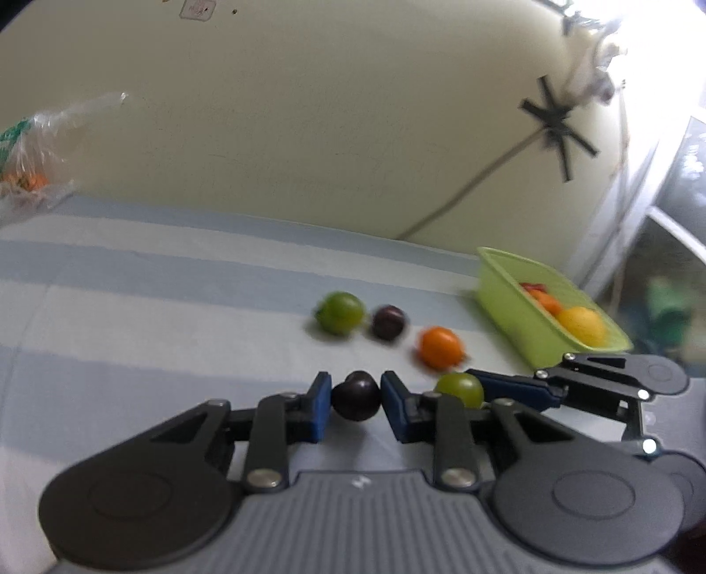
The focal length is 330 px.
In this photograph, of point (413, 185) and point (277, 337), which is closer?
point (277, 337)

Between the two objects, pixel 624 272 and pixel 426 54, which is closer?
pixel 426 54

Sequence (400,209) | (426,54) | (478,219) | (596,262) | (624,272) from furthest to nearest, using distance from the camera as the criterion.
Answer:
(596,262), (624,272), (478,219), (400,209), (426,54)

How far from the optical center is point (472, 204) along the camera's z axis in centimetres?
44.8

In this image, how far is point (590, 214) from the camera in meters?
0.547

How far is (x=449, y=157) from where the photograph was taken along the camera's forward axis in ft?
1.271

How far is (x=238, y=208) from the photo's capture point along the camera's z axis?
0.345m

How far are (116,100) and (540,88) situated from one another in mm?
529

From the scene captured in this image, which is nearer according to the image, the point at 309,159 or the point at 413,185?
the point at 309,159

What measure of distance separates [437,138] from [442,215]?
115mm

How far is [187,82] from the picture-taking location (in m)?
0.236

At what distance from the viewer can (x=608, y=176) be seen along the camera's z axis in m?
0.494

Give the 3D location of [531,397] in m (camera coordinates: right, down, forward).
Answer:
(0.089, 0.050, 0.151)

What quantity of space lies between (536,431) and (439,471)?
33 mm

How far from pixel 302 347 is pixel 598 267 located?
0.676 meters

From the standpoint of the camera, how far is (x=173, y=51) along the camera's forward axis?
0.208 m

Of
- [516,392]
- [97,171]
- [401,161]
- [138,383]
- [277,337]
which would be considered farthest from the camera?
[401,161]

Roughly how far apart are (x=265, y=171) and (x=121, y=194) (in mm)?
169

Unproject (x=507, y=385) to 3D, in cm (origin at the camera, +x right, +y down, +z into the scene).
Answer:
(7.9, 4.5, 16.4)

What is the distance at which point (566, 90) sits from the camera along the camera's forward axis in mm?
345

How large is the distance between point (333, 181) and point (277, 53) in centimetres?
16.5

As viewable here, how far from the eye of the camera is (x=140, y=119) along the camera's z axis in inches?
9.41

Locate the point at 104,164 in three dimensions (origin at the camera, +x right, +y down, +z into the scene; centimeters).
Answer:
(-27.5, -14.9, 24.8)
